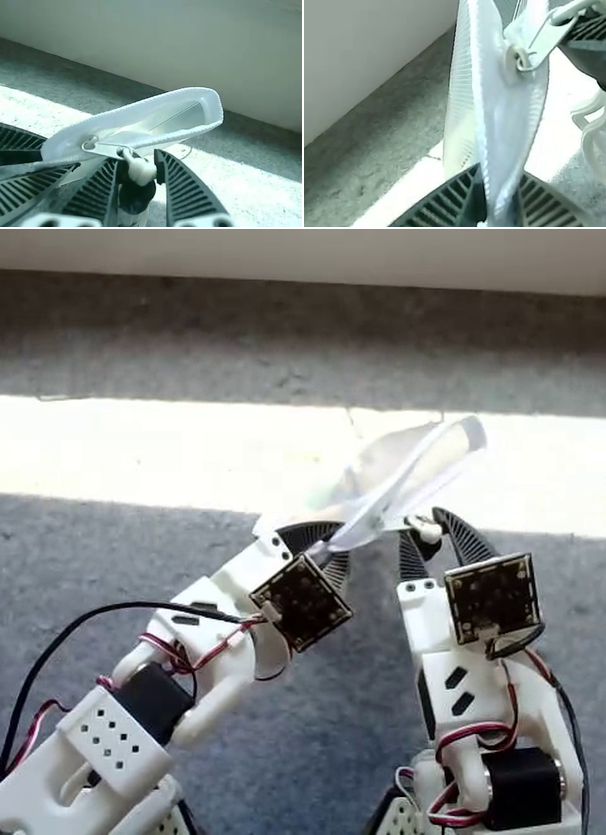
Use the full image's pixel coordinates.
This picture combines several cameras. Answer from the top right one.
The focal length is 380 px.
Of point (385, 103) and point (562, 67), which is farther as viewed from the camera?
point (385, 103)

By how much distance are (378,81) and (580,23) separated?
15.70 inches

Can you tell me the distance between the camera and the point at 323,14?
1.426 feet

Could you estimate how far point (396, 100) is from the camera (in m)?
0.442

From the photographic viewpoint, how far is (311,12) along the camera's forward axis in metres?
0.427

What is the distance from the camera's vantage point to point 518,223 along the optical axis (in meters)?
0.110

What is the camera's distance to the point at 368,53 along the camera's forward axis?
47.8 cm

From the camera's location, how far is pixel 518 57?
13.5 centimetres

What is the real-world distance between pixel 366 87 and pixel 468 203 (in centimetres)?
39.8

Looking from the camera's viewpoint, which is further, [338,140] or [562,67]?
[338,140]

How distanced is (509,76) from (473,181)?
39 mm

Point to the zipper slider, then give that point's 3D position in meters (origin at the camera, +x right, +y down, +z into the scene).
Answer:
[522, 56], at (0.024, -0.020, 0.134)

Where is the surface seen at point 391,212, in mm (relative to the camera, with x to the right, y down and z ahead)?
(-53, 83, 326)

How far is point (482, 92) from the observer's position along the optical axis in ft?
0.421

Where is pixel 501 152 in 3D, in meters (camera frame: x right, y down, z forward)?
(0.015, 0.013, 0.125)

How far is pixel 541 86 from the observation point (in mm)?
132

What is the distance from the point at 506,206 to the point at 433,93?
0.311 metres

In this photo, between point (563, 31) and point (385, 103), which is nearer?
point (563, 31)
